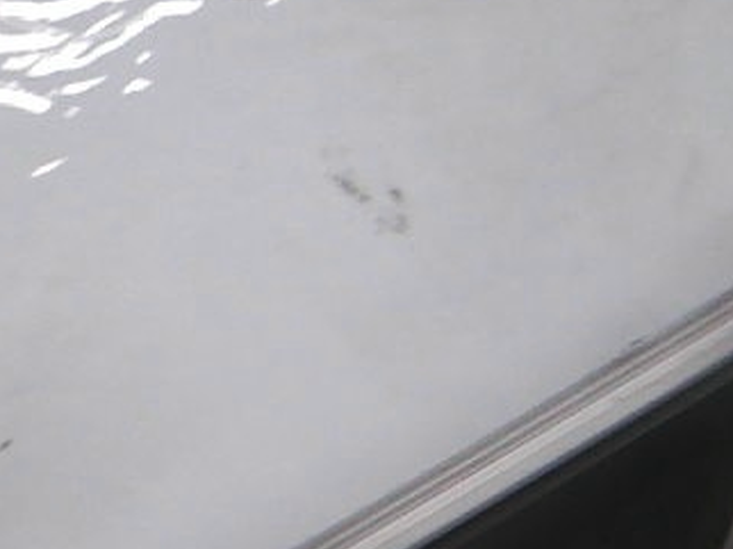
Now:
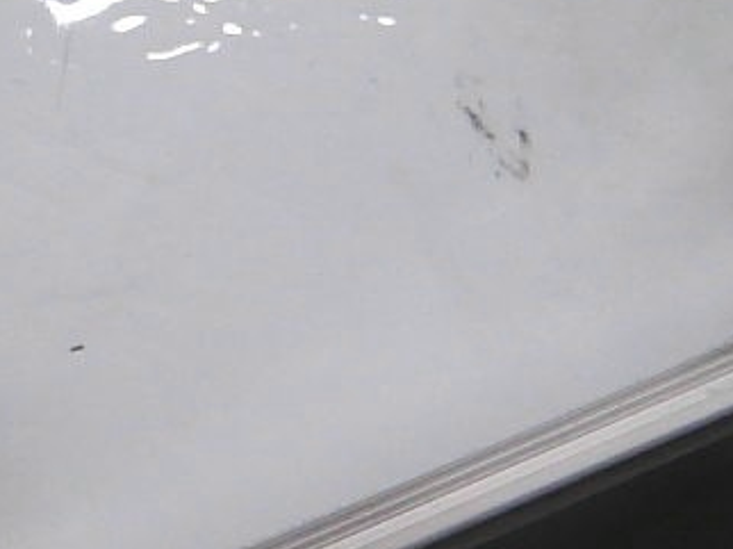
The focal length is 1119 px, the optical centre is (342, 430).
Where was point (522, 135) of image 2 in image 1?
[395, 193]
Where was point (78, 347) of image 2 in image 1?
[7, 443]
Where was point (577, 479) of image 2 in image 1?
[495, 498]
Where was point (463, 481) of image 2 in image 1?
[387, 514]
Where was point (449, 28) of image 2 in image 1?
[310, 105]
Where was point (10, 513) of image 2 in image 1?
out of view
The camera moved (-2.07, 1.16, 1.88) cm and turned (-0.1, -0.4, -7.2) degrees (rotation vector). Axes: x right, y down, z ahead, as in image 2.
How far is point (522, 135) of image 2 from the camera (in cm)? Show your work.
Match in image 1: (395, 193)
Lens distortion: small
With the camera's turn undone = (395, 193) rotated by (0.1, 0.4, 7.2) degrees = (432, 200)
Parallax in x = 432 - 522 = -90 px
Pixels from centre = 432 - 342 = 90 px
Depth = (focal length * move right - pixels from centre * move ahead) / parallax = (1119 * (-2.07) - 90 * 1.88) / (-90) = (-2316.33 - 169.2) / (-90) = -2485.53 / (-90) = 27.6 cm
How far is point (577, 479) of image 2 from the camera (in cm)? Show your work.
Match in image 1: (495, 498)
Lens distortion: small
With the camera's turn undone = (495, 498) rotated by (0.1, 0.4, 7.2) degrees = (493, 515)
Parallax in x = 493 - 577 = -84 px
Pixels from centre = 493 - 342 = 151 px
Depth = (focal length * move right - pixels from centre * move ahead) / parallax = (1119 * (-2.07) - 151 * 1.88) / (-84) = (-2316.33 - 283.88) / (-84) = -2600.21 / (-84) = 31.0 cm
